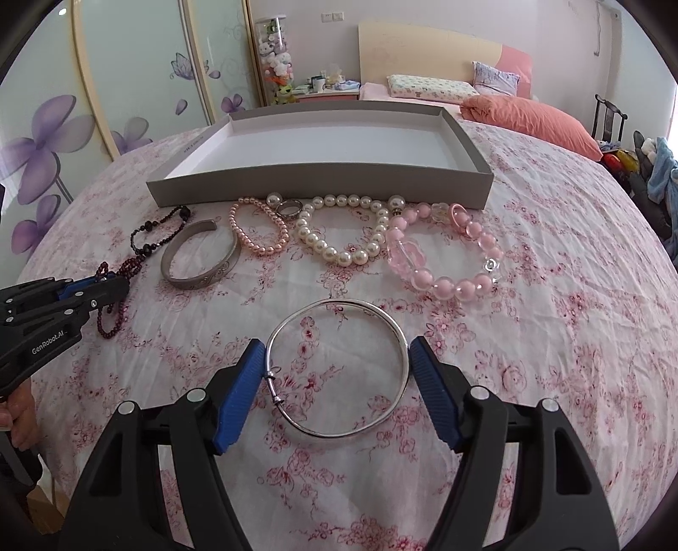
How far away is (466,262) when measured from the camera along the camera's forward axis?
15.6 cm

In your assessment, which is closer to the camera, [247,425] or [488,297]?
[247,425]

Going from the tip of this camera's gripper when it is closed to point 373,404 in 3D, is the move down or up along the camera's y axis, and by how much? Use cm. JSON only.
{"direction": "down", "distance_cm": 2.3}

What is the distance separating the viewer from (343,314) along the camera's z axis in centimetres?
14.0

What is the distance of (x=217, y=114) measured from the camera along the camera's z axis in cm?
133.4

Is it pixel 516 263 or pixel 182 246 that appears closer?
pixel 516 263

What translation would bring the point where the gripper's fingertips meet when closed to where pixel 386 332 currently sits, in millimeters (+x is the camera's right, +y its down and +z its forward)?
(23, -7, 2)

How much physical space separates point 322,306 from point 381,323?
0.111 feet

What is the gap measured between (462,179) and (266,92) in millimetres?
2326

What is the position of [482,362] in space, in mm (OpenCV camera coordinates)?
(74, 45, 115)

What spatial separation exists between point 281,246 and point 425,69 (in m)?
2.21

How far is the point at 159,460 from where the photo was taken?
0.284ft

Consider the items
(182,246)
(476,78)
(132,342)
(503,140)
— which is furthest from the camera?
(476,78)

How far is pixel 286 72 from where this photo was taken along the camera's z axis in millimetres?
1586

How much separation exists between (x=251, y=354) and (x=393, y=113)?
0.35 metres

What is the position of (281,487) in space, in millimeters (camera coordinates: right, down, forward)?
(-25, 93, 84)

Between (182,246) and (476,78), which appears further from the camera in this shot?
(476,78)

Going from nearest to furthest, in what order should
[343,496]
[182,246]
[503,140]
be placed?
[343,496]
[182,246]
[503,140]

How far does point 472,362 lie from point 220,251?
0.581 feet

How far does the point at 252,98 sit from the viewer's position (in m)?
1.73

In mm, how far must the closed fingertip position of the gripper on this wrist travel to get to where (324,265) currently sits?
55

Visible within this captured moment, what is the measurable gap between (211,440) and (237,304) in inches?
3.99

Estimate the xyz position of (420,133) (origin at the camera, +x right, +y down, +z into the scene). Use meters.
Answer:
(0.105, -0.181, 0.289)

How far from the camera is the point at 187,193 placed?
0.694 feet

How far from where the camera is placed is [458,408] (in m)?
0.07

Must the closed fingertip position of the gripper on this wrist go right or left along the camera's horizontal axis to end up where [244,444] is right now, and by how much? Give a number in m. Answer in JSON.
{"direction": "left", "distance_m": 0.045}

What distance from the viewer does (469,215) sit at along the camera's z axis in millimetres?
187
